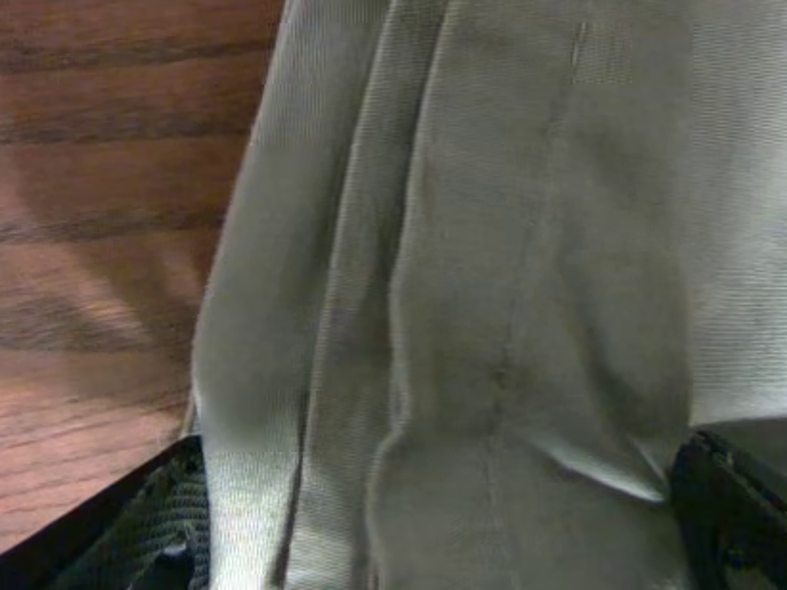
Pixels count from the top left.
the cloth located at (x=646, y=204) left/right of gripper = right
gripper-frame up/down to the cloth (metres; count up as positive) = 0.036
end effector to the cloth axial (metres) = 0.017
